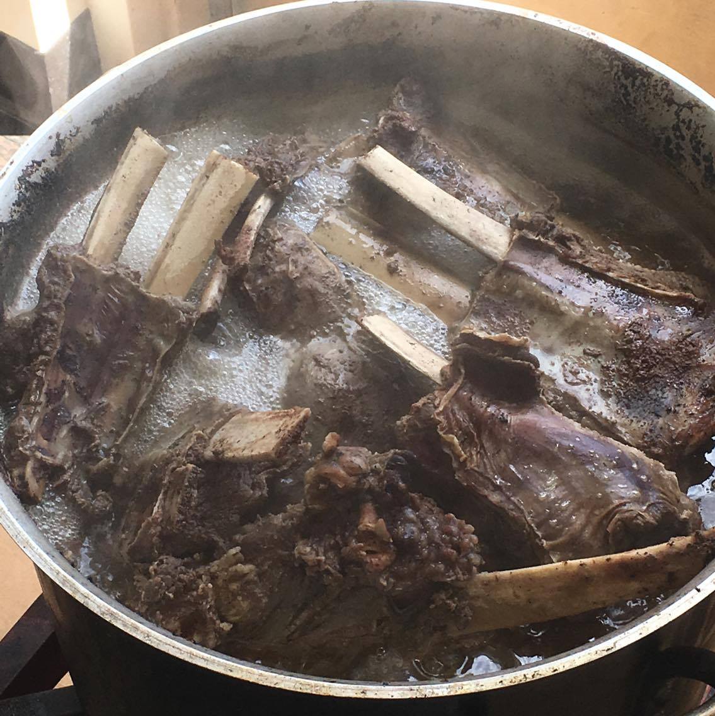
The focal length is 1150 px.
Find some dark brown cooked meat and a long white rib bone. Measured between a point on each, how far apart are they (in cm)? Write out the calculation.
Dark brown cooked meat: pixel (324, 568), depth ≈ 55.9 cm
Long white rib bone: pixel (390, 263), depth ≈ 70.9 cm
Offset across the image ≈ 16.4 cm
Depth offset = 70.9 - 55.9 = 15.0 cm
Distance = sqrt(offset across the image^2 + depth offset^2) = sqrt(16.4^2 + 15.0^2) = 22.2 cm
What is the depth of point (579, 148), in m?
0.793
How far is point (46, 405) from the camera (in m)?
0.620
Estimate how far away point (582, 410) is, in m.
0.633
